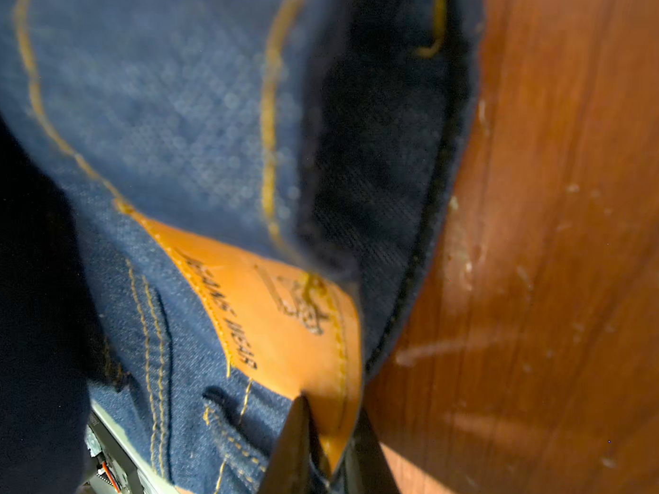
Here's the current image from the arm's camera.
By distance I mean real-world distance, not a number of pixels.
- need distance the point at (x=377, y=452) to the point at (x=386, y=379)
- around 16 millimeters
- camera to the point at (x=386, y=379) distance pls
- around 84 millimeters
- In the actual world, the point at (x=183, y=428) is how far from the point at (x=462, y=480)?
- around 118 millimeters
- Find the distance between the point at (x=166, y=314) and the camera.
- around 118 millimeters
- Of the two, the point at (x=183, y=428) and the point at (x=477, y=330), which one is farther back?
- the point at (x=183, y=428)
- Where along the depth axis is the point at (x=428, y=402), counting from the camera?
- around 79 millimeters
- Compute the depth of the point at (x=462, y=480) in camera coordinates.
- around 81 millimeters
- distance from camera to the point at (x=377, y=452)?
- around 72 millimeters
